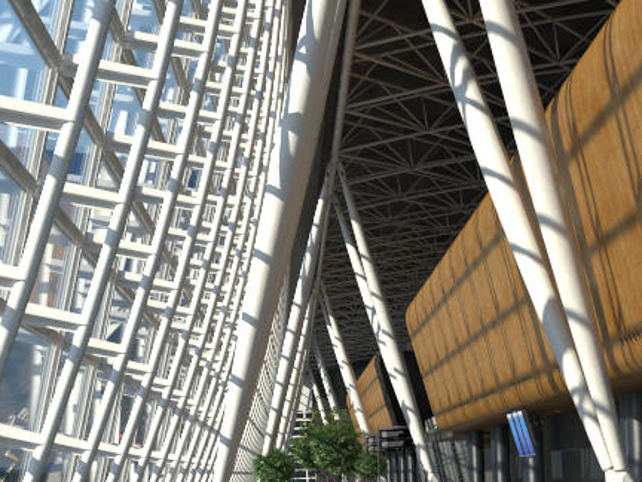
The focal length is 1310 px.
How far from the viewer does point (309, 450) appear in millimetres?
59455

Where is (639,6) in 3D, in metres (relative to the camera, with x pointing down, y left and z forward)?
(-2.94, -4.10, 18.82)

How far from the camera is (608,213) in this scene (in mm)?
22438

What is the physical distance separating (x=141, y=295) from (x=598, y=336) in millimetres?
12035

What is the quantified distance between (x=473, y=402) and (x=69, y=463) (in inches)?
1059

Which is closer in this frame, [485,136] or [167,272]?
[167,272]

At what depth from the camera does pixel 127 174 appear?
11.8 meters

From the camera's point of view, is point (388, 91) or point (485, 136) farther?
point (388, 91)

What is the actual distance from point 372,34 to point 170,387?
102 ft

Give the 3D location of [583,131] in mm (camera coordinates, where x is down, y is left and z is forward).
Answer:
(-1663, -4177, 22684)

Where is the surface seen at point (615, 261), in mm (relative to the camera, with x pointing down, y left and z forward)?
(399, -4806, 22696)

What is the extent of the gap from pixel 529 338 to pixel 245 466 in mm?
30408

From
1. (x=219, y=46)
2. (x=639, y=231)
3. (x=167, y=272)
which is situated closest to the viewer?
(x=639, y=231)

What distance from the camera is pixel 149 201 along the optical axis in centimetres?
1733

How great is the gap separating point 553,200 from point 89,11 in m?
12.5

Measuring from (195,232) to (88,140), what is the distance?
10.7 feet

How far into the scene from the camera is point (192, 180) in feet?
79.3

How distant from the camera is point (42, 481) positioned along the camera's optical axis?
14.8 meters

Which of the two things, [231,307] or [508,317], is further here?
[508,317]

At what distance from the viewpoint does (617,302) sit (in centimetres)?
2323

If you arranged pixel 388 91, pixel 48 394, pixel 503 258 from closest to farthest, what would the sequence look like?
pixel 48 394 < pixel 503 258 < pixel 388 91

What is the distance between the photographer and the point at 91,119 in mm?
13800

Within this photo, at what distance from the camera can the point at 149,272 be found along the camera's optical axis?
14385 millimetres
